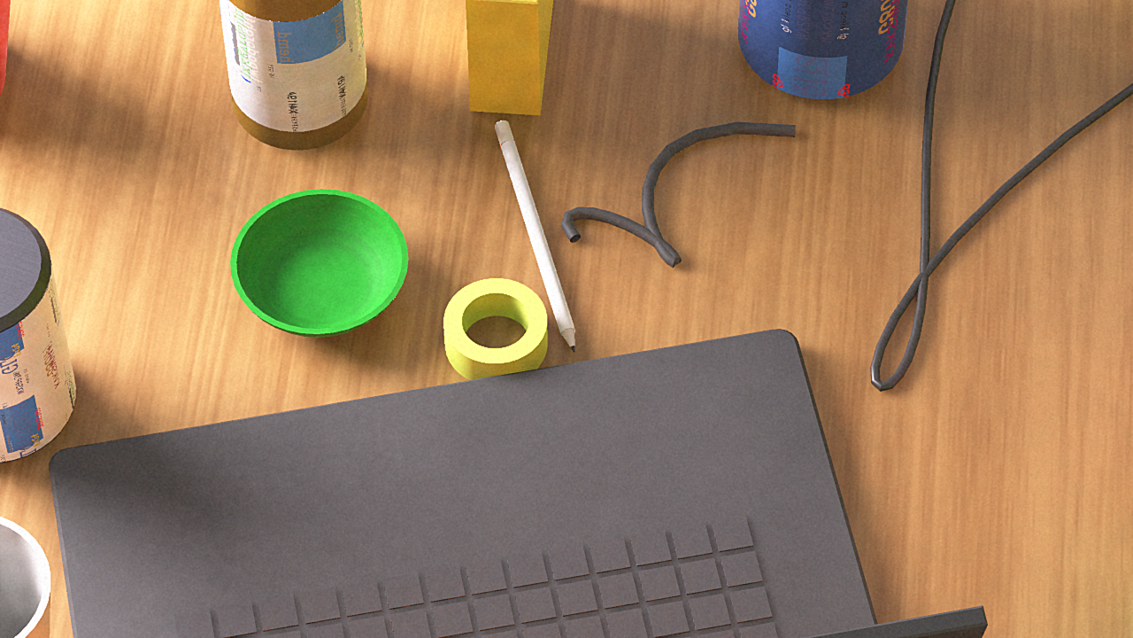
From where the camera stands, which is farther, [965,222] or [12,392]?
[965,222]

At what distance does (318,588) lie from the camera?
1.768 metres

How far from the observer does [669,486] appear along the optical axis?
70.78 inches

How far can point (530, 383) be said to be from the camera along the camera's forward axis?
1831 mm

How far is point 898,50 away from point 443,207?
24.0cm

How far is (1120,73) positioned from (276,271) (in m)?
0.432

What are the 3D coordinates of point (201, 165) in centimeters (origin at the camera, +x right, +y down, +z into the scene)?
(-17.9, -7.5, 192.0)

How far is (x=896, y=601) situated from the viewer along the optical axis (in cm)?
177.6

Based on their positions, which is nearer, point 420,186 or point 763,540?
point 763,540

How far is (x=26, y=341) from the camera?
1.754m

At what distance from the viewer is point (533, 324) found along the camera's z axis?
72.49 inches

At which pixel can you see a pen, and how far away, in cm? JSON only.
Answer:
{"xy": [535, 232], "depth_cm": 188.6}

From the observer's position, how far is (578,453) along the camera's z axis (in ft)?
5.934

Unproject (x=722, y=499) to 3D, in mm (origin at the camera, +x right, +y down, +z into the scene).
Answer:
(72, 82, 1794)

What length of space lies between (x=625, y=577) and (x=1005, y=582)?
17.4 cm

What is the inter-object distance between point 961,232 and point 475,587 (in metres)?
0.308

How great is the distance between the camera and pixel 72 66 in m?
1.955
